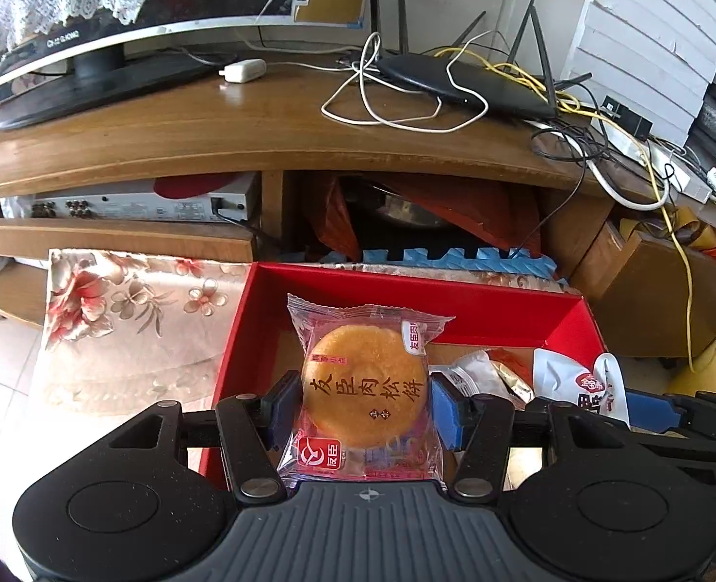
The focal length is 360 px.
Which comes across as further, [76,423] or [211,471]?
[76,423]

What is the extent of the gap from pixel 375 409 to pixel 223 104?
1.157 feet

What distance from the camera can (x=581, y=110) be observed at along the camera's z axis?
0.409 metres

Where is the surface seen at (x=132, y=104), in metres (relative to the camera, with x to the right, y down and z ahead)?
(-0.283, -0.233, 0.345)

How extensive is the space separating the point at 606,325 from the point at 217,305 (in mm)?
497

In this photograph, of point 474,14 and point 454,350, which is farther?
point 474,14

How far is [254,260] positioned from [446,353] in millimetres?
191

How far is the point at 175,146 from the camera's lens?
0.266 meters

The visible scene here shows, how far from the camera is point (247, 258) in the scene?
31.9cm

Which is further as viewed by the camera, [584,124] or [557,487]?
[584,124]

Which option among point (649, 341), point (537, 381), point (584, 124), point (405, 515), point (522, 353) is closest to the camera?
point (405, 515)

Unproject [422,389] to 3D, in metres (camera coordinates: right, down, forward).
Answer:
(0.025, 0.038, 0.135)

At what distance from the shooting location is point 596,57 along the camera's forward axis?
0.463 meters

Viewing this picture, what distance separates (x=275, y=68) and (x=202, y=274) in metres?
0.329

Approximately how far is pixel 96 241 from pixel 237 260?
0.548ft

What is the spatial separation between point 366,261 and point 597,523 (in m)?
0.364

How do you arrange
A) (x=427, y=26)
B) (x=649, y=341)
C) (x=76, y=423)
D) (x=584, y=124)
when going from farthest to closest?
(x=427, y=26)
(x=649, y=341)
(x=584, y=124)
(x=76, y=423)

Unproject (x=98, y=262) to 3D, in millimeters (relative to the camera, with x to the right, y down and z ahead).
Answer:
(-280, -31, 317)

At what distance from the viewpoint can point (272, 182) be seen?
0.324 m

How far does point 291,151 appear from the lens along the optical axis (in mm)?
270

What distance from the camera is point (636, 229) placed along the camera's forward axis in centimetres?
33.6

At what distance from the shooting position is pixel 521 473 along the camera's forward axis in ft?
0.692

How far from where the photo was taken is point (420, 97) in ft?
1.288
